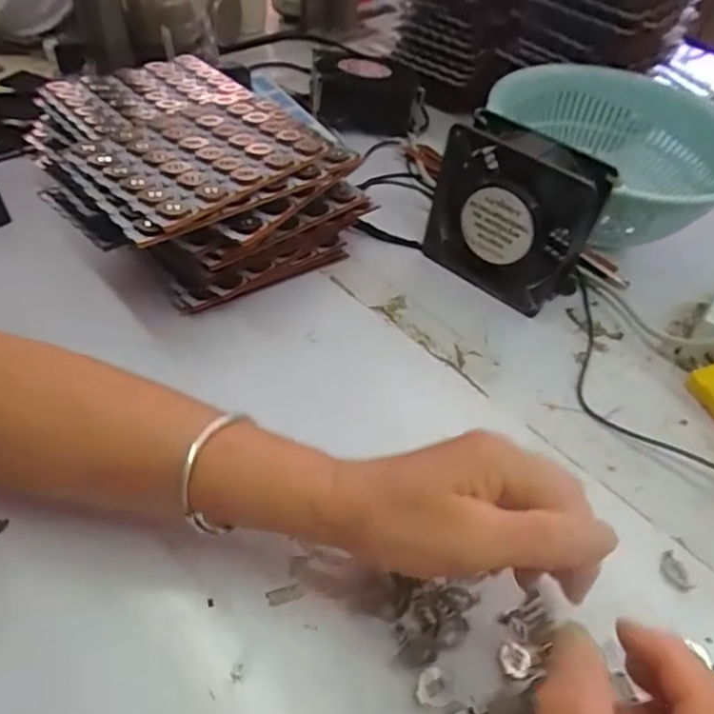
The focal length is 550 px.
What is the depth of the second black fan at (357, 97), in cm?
65.1
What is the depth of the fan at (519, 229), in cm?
44.4
